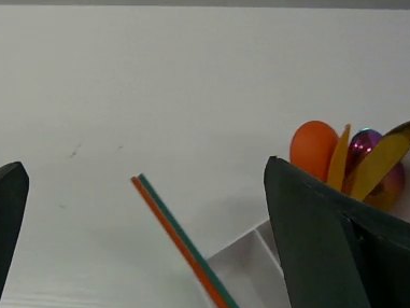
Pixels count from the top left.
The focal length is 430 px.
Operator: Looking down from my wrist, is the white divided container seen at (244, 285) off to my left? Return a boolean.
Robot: False
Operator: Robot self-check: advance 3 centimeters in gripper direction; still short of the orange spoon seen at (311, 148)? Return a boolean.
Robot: True
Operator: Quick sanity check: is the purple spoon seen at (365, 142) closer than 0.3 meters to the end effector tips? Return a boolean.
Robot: True
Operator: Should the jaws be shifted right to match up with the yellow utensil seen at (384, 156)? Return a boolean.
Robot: True
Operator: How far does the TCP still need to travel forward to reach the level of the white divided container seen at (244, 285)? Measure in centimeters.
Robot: 3.2 centimeters
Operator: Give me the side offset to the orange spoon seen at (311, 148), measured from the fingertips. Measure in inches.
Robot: Right: 3.6 inches
